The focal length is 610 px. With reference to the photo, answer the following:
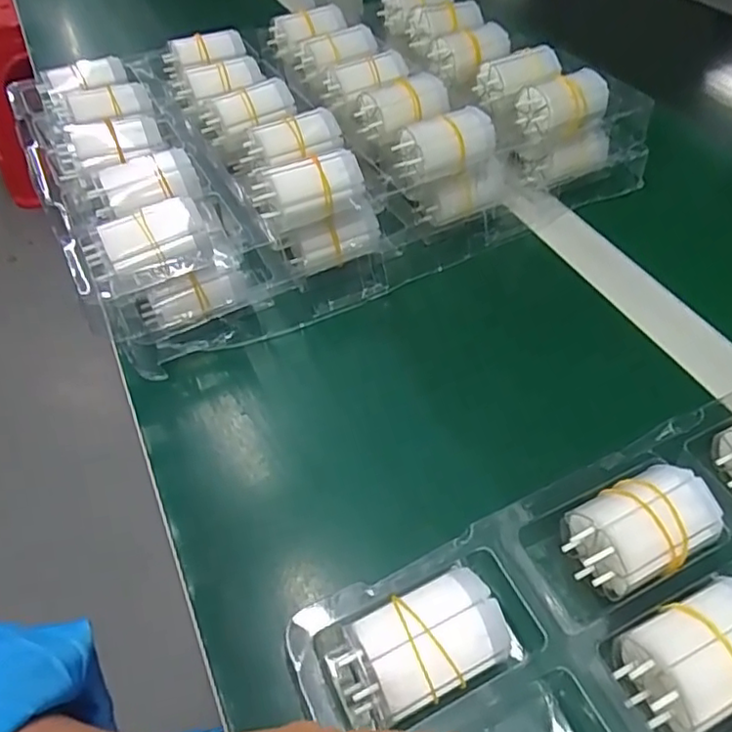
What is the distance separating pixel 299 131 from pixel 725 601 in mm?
342

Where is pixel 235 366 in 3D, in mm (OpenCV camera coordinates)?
(-84, 0, 390)

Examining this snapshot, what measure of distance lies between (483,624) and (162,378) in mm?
231

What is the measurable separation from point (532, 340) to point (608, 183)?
14.2 cm

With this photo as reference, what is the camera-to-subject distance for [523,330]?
1.489 ft

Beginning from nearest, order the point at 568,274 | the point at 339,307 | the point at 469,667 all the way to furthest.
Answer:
the point at 469,667
the point at 339,307
the point at 568,274

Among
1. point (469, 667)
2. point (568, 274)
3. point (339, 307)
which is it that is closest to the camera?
point (469, 667)

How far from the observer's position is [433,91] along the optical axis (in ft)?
1.385

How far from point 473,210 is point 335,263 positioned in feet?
0.371

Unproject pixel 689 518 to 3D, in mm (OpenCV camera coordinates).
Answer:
(138, 65, 263)

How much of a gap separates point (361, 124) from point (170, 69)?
19.0 cm

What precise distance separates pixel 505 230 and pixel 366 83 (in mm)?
152

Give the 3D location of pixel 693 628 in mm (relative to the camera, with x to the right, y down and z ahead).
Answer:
(123, 99, 233)

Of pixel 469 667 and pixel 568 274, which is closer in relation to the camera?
pixel 469 667

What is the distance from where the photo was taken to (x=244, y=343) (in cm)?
38.0

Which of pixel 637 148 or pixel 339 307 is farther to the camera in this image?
pixel 637 148

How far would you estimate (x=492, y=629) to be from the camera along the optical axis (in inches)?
9.44

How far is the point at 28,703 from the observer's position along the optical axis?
0.242 m

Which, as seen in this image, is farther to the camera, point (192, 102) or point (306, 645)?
point (192, 102)

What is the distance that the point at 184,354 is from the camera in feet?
1.211

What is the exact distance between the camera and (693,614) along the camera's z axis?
0.780 ft

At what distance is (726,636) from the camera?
230 millimetres

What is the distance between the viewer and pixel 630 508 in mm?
263
